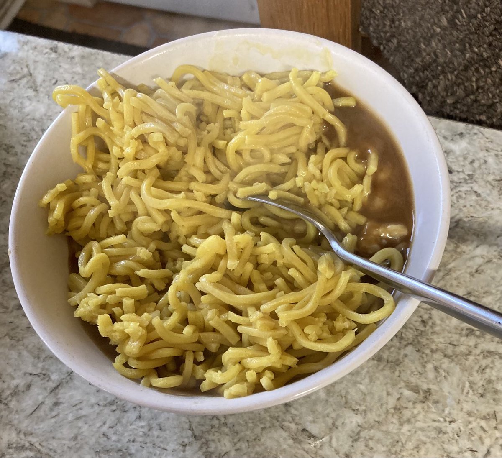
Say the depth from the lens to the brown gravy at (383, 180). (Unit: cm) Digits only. 27.6
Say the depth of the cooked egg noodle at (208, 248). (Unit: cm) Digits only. 26.6
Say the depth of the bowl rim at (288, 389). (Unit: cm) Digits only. 23.1
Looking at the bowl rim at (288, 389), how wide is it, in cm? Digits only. 14.5
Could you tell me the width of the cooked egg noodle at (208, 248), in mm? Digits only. 127
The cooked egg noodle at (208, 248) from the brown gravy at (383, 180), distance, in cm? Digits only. 7.3
